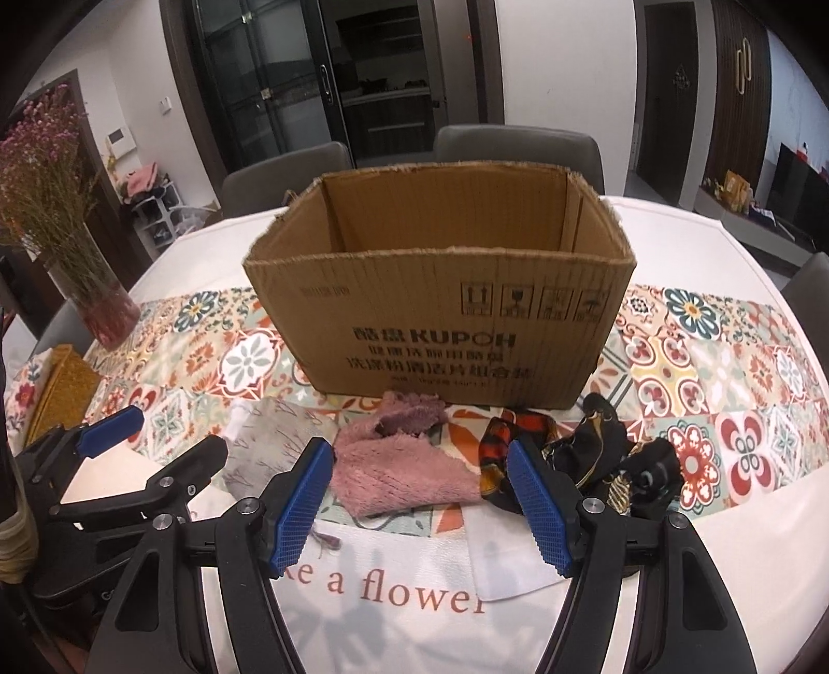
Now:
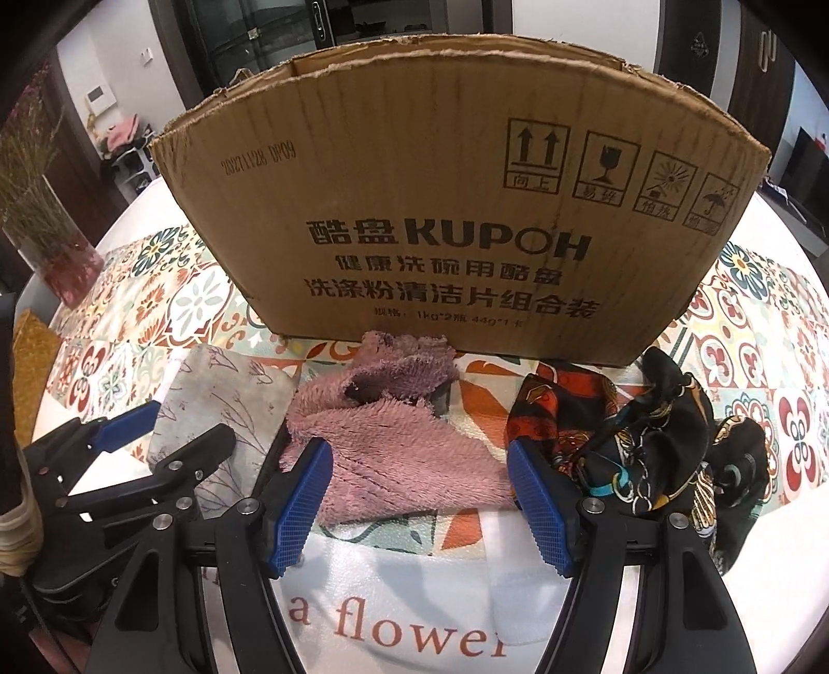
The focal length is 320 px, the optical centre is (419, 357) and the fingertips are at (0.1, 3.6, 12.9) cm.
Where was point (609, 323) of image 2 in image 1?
[543, 381]
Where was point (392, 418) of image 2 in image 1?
[404, 445]
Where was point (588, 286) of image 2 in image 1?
[522, 360]
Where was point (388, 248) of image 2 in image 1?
[400, 343]
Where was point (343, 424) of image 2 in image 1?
[373, 448]
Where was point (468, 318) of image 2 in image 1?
[451, 382]
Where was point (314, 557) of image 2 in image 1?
[348, 541]
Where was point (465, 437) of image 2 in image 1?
[450, 458]
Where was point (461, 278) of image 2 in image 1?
[444, 359]
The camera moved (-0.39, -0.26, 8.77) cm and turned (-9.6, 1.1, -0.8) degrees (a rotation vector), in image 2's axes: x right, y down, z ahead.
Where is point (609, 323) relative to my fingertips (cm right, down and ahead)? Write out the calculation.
In image 1: (543, 381)
Lens distortion: too large to triangulate
Estimated depth ≈ 12.9 cm
Right of the camera ≈ 8.8 cm
Down from the camera ≈ -1.6 cm
From the fingertips = (right, down, depth) - fingertips = (8.8, -1.6, 12.9) - (0.1, 3.6, 12.9) = (8.7, -5.2, 0.0) cm
Between the fingers? no
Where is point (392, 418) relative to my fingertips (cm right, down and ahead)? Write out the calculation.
In image 1: (404, 445)
Lens distortion: small
Corrected for the turn = (404, 445) rotated by (9.6, -1.1, 0.8) degrees = (398, 389)
Disparity in y = 389 - 418 = -29 px
Pixels from centre = 389 - 357 = 32 px
Depth = (focal length * move down - pixels from centre * move ahead) / disparity = (320 * (-0.26) - 32 * 8.77) / (-29) = (-83.2 - 280.64) / (-29) = -363.84 / (-29) = 12.5 cm
Right of the camera = (x - centre x) * depth / focal length = (392 - 419) * 12.5 / 320 = -1.1 cm
Down from the camera = (y - centre y) * depth / focal length = (418 - 357) * 12.5 / 320 = 2.4 cm
From the fingertips = (right, down, depth) - fingertips = (-1.1, 2.4, 12.5) - (0.1, 3.6, 12.9) = (-1.2, -1.2, -0.4) cm
Between the fingers? maybe
